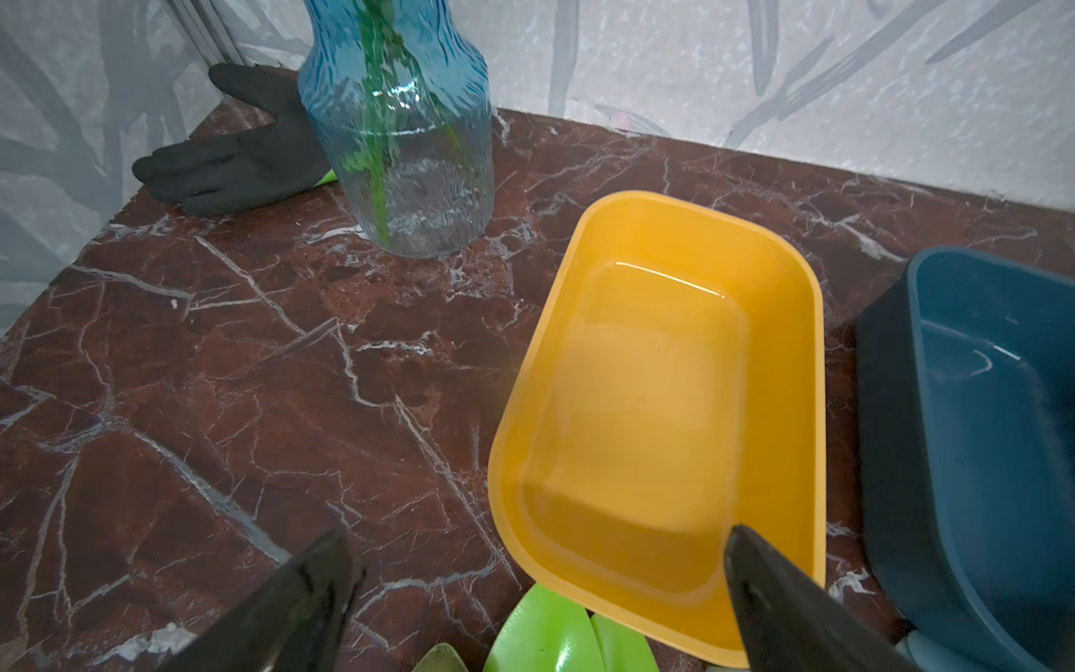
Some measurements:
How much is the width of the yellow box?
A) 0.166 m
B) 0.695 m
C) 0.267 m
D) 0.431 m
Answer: A)
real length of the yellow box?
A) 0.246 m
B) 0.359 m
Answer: A)
